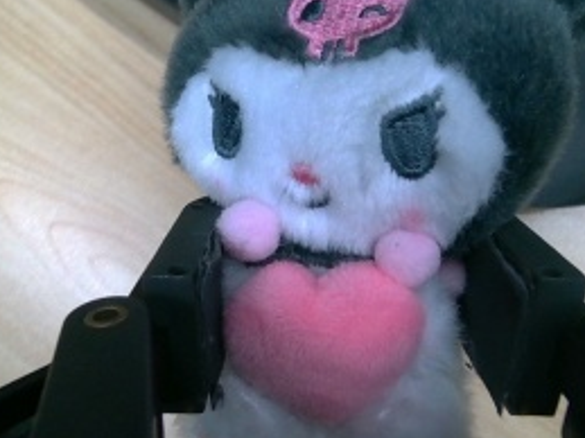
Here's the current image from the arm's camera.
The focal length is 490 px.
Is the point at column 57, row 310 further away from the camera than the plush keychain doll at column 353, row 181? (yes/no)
Yes.
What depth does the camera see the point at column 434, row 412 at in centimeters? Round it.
7 cm.
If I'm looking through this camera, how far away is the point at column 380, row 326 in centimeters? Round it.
6 cm.
